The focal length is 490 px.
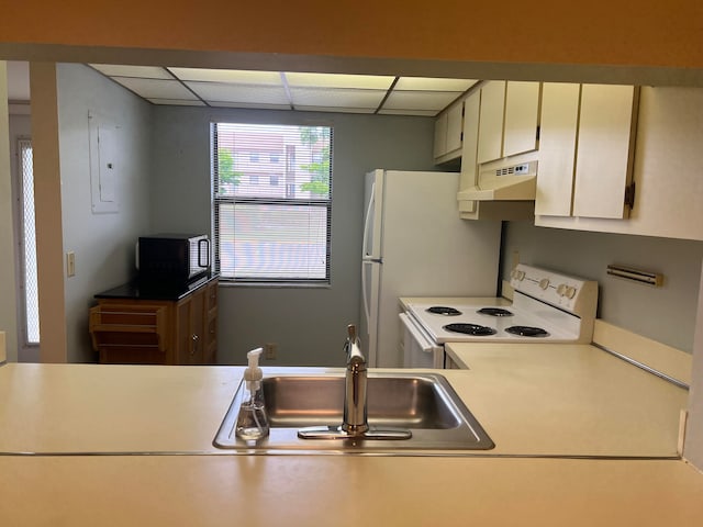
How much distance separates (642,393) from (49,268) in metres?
2.67

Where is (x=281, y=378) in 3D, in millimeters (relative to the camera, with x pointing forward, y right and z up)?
(1585, -225, -370)

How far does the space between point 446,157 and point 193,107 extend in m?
1.98

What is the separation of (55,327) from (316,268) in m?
1.98

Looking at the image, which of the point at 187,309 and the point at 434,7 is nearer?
the point at 434,7

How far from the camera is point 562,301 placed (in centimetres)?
219

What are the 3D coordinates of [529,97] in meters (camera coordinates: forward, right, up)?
(2.06, 0.75, 0.70)

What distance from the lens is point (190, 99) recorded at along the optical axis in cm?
359

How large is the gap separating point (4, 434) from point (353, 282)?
3.06 m

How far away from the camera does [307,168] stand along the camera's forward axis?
3.96 metres

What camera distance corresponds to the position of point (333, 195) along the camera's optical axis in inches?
156

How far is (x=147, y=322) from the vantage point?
2785mm

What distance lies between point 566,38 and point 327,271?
3252 millimetres

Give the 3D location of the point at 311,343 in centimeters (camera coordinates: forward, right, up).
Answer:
(407, -33, -66)

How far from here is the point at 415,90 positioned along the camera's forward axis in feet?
10.3

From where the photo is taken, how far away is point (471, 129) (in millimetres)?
2918

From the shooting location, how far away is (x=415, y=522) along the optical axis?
0.82 meters

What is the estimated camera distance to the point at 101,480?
92cm

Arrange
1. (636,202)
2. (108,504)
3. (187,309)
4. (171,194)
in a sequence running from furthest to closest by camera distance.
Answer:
(171,194) > (187,309) > (636,202) > (108,504)

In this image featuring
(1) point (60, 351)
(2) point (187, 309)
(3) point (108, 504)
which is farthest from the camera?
(2) point (187, 309)

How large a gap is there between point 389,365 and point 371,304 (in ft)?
1.32

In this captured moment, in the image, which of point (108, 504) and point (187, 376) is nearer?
point (108, 504)

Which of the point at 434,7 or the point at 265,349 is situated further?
the point at 265,349
